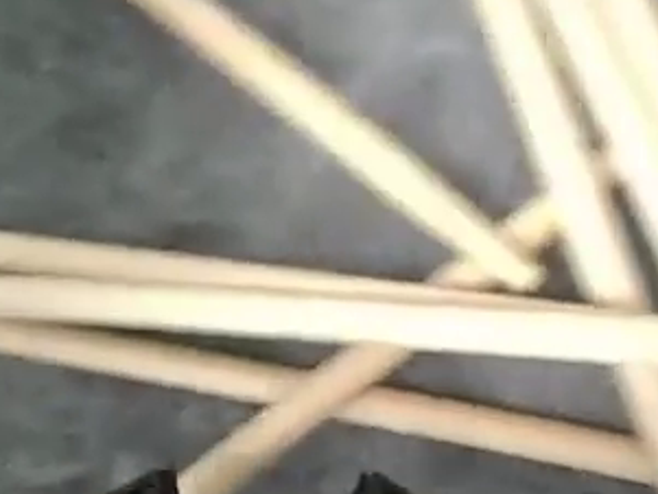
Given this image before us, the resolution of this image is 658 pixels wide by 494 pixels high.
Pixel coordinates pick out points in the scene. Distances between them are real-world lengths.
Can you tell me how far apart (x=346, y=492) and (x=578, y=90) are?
61mm

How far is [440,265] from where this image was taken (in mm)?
134

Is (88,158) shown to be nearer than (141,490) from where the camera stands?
No

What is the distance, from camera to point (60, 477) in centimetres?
14.1

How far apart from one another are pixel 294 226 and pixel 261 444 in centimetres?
3.1

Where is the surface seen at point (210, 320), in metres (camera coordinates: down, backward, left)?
(0.010, -0.131, 0.016)

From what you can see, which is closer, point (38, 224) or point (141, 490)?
point (141, 490)

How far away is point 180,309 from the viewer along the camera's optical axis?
0.432ft

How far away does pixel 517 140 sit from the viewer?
5.21 inches

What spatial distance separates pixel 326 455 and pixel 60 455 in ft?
0.131

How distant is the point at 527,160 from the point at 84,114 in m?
0.062

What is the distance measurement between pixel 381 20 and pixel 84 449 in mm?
73

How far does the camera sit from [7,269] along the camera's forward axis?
14.2 cm

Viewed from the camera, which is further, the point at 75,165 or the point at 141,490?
the point at 75,165

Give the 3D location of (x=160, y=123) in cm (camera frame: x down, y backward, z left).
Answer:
(-1.7, -14.0, 2.4)

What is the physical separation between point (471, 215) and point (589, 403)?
29 millimetres

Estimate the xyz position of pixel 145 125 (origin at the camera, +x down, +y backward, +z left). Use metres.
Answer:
(-0.017, -0.141, 0.026)

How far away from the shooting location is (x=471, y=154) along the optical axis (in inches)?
5.25

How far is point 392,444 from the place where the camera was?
13.5 cm

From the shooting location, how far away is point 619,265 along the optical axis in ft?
0.409

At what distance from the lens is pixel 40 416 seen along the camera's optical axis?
0.466ft
